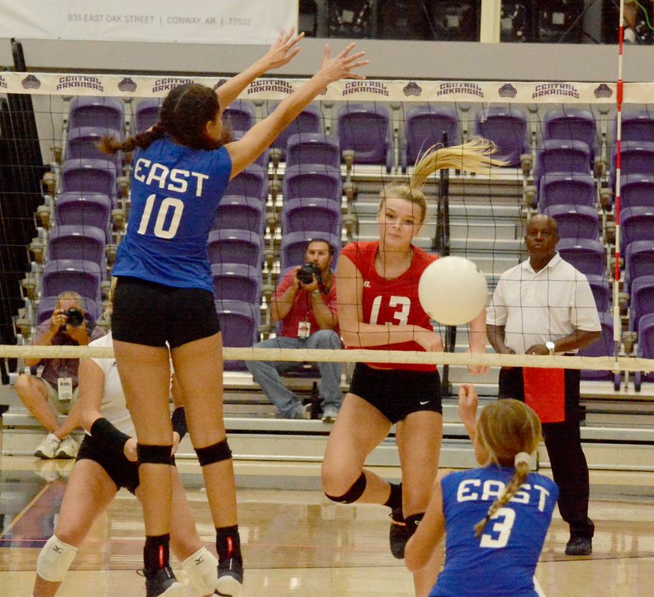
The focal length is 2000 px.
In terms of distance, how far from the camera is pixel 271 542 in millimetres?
11343

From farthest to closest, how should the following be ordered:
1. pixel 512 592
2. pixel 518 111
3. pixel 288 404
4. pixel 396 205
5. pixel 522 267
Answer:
pixel 518 111, pixel 288 404, pixel 522 267, pixel 396 205, pixel 512 592

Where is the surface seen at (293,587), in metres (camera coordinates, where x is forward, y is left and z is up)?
(9.75, 0.16, -1.41)

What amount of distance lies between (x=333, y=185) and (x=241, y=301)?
86.4 inches

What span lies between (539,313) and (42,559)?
4660 millimetres

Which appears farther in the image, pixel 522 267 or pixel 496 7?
pixel 496 7

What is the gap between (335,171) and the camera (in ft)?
60.4

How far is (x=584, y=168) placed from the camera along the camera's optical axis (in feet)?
62.6

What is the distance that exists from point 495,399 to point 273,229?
3.77 m

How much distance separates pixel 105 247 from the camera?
1839cm

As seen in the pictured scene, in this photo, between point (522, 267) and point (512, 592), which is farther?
point (522, 267)

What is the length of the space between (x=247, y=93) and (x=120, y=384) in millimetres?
1806

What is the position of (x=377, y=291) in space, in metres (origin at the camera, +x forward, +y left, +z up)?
(8.89, -0.22, 0.03)

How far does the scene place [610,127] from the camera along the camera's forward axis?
823 inches

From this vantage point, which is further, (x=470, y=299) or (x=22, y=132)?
(x=22, y=132)

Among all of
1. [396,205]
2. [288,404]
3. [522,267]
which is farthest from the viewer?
[288,404]

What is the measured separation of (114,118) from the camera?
20.3 m

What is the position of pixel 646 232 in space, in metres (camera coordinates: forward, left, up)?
(17.80, -2.84, 0.58)

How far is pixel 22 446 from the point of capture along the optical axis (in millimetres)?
15966

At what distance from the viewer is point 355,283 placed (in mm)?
8789

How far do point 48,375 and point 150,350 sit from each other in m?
9.41

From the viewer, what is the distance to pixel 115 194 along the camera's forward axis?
1953 cm

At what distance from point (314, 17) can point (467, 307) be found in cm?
1402
